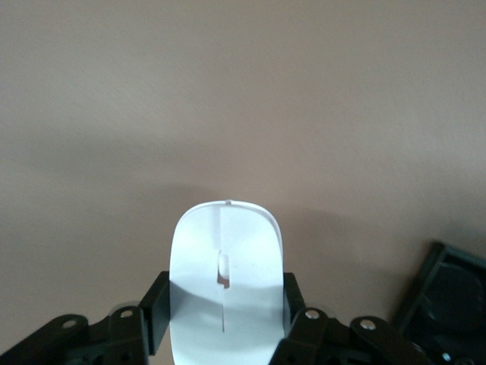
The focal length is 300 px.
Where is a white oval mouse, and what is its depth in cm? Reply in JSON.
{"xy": [226, 264], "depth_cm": 13.5}
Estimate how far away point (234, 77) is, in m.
0.215
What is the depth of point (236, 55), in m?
0.213
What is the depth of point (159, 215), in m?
0.233
